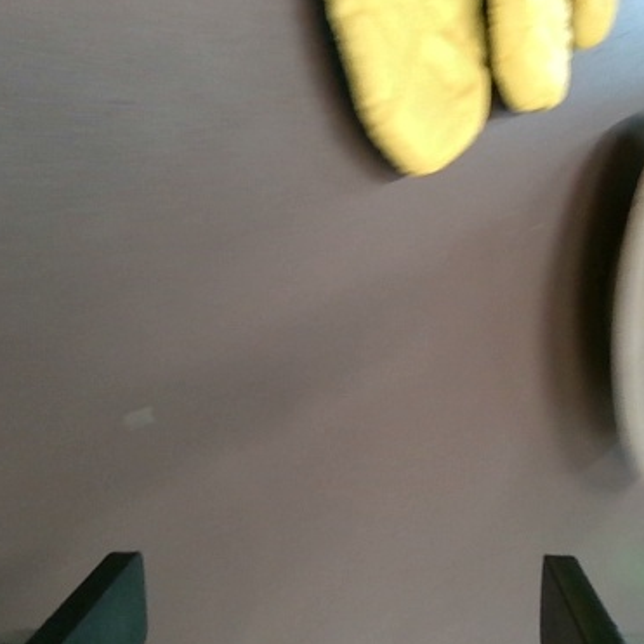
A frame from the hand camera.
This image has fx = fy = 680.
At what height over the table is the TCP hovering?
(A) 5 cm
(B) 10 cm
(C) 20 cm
B

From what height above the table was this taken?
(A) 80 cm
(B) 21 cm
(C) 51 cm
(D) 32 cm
B

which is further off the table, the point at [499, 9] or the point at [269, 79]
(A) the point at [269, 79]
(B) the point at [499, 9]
B

